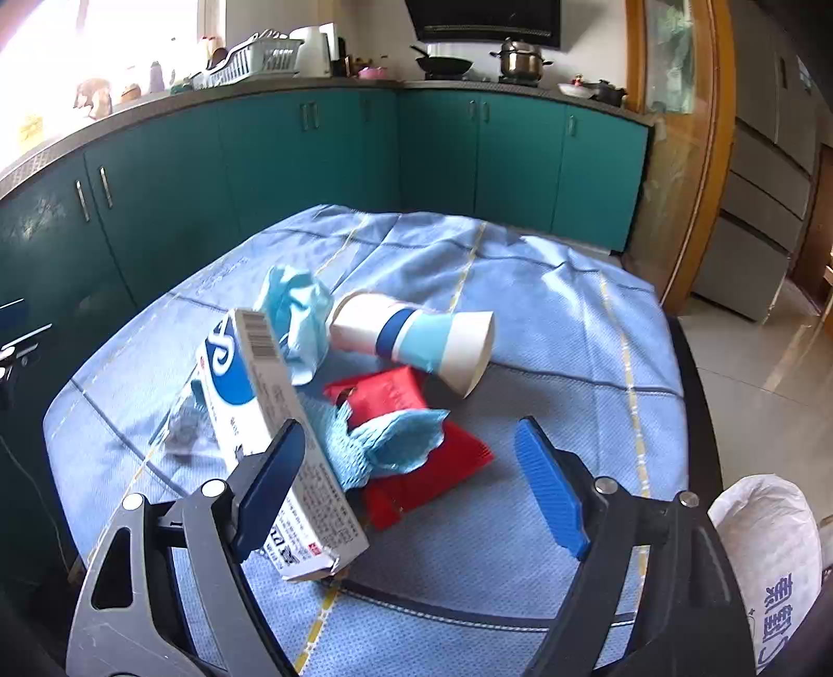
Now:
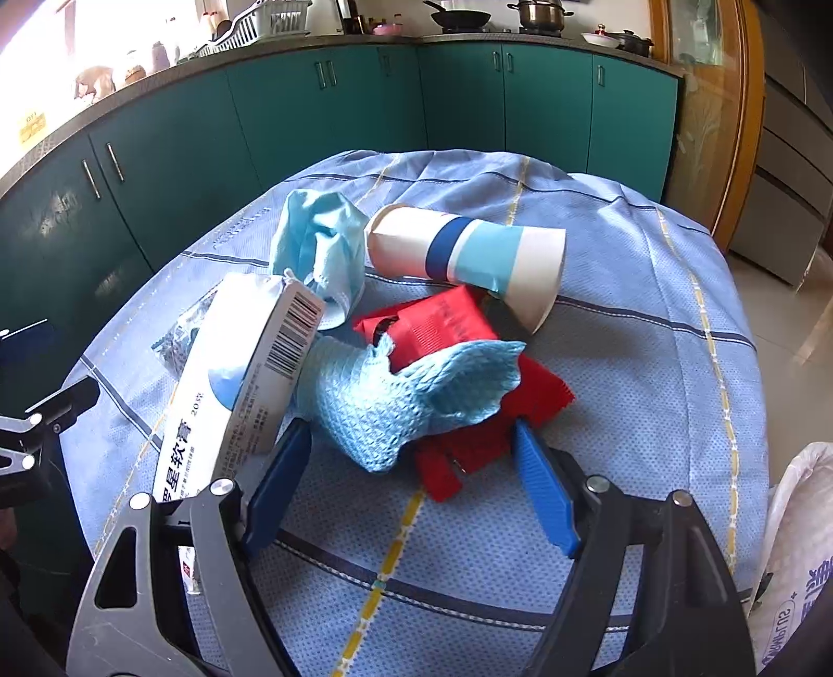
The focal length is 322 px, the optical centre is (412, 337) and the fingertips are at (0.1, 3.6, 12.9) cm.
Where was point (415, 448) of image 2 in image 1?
[363, 489]
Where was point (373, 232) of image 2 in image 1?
[334, 323]
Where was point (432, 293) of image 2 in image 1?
[383, 368]
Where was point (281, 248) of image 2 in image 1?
[262, 311]
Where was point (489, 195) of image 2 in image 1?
[443, 264]
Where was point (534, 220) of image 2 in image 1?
[480, 289]
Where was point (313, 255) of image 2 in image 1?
[287, 321]
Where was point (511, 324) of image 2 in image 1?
[446, 391]
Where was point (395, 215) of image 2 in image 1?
[353, 303]
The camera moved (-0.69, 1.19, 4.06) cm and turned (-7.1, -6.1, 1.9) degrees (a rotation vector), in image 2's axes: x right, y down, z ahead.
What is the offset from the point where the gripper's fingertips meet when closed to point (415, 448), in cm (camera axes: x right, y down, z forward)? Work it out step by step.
In image 1: (363, 489)
Lens distortion: too large to triangulate
Depth by eye ~ 11.3 cm
Right of the camera = (x - centre x) * depth / focal length = (415 - 412) * 11.3 / 322 = 0.1 cm
Down from the camera = (y - centre y) * depth / focal length = (448 - 337) * 11.3 / 322 = 3.9 cm
Offset = (right, down, depth) - fingertips = (0.1, 3.9, 11.3) - (0.1, 3.6, 12.9) = (0.0, 0.3, -1.6) cm
Would the fingertips close on that exact spot? yes
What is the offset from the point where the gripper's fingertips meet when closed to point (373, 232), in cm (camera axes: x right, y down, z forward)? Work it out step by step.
In image 1: (334, 323)
Lens distortion: too large to triangulate
Depth by eye ~ 13.8 cm
Right of the camera ~ -1.7 cm
Down from the camera ~ -4.7 cm
Offset = (right, down, depth) - fingertips = (-1.7, -4.7, 13.8) - (0.1, 3.6, 12.9) = (-1.8, -8.3, 0.9) cm
Would the fingertips close on that exact spot? no
